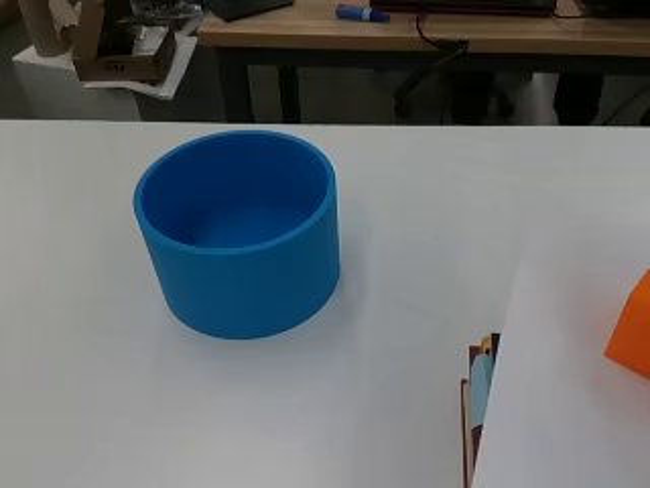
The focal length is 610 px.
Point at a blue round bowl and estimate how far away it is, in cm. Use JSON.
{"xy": [236, 208], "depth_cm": 60.5}
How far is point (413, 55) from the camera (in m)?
1.190
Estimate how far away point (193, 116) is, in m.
1.753
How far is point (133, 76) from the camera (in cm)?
148.5
